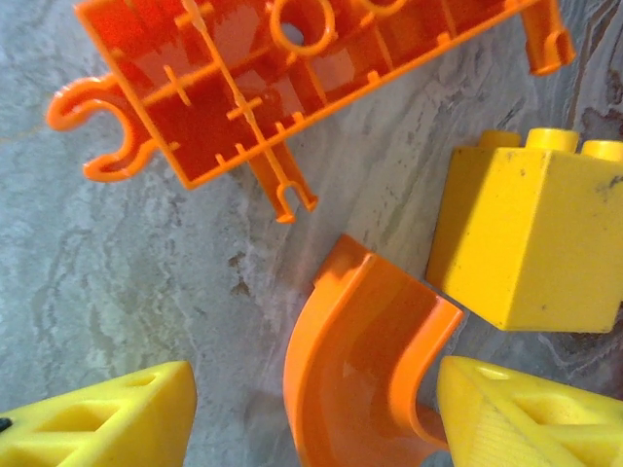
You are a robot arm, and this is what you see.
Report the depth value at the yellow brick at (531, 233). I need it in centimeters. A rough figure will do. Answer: 8 centimeters.
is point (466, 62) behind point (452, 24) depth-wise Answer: Yep.
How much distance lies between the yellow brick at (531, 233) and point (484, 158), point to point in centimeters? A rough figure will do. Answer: 2 centimeters.
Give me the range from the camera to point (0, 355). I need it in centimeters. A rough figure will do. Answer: 9 centimeters.
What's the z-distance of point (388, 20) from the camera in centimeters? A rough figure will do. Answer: 7 centimeters.
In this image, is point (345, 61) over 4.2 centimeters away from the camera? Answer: Yep.
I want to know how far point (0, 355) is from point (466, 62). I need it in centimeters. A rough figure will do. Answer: 13 centimeters.
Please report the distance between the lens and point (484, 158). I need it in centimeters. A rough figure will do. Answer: 9 centimeters.
